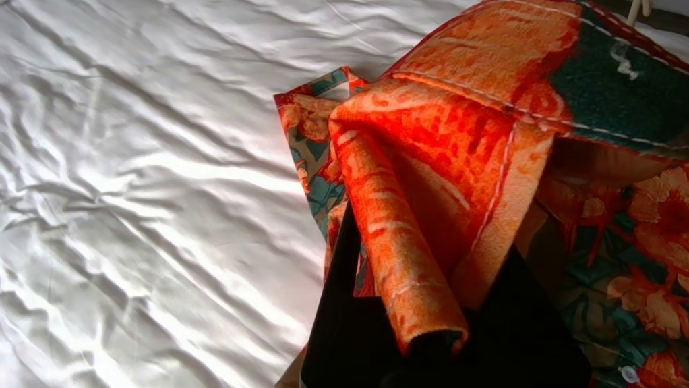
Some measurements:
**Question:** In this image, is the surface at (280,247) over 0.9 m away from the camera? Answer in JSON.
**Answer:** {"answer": false}

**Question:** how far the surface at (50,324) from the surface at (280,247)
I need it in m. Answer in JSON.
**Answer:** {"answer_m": 0.224}

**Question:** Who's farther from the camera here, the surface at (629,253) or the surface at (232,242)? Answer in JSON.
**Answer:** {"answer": "surface at (232,242)"}

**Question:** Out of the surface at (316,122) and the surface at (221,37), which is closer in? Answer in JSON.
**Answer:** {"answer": "surface at (316,122)"}

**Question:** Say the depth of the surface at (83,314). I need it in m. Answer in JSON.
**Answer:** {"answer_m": 0.429}

